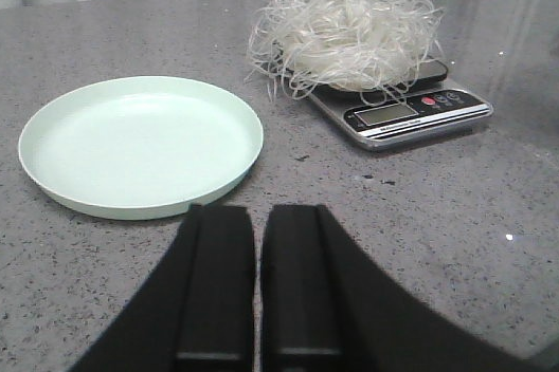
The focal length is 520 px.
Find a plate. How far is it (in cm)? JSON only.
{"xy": [139, 144], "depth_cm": 42.1}
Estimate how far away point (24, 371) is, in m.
0.256
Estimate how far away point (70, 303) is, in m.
0.291
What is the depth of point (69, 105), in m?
0.444
